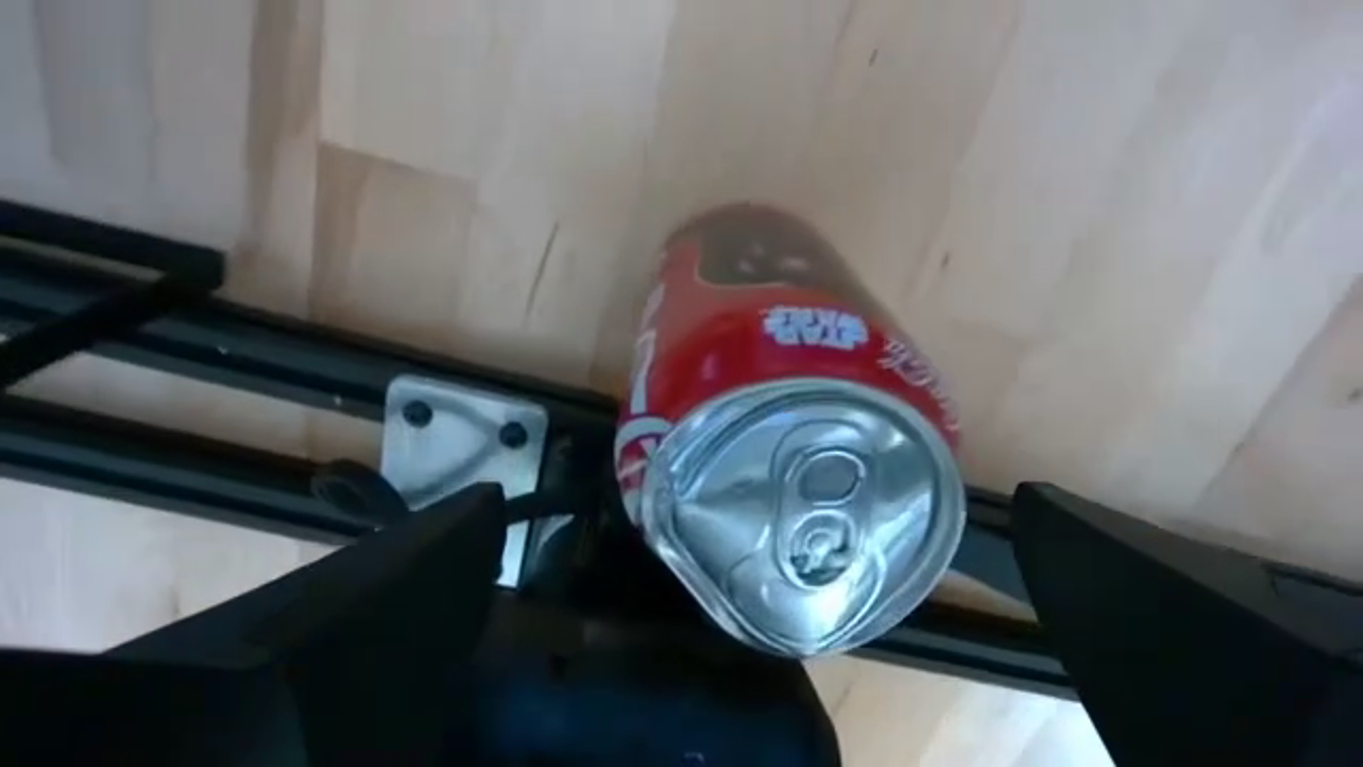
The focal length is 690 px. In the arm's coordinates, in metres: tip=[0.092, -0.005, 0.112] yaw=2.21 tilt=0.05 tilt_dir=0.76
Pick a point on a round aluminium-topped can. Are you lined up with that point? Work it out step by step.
Round aluminium-topped can: pixel (789, 471)
Where the gripper would land: (751, 510)
Offset right in the picture ≈ 0.005 m
Offset up in the picture ≈ 0.009 m
Picture right, in the arm's axes = (cos(yaw), sin(yaw)) = (cos(2.21), sin(2.21)) = (-0.597, 0.803)
Picture up, in the arm's axes = (-sin(yaw), cos(yaw)) = (-0.803, -0.597)
Move = offset right * picture right + offset up * picture up = 0.005 * (-0.597, 0.803) + 0.009 * (-0.803, -0.597) = (-0.010, -0.001) m
Goal = tip + move = (0.092, -0.005) + (-0.010, -0.001) = (0.082, -0.006) m
Distance to move = sqrt((-0.010)^2 + (-0.001)^2) = 0.010 m
Lined up (within 0.02 m)? 0.010 < 0.02, so yes
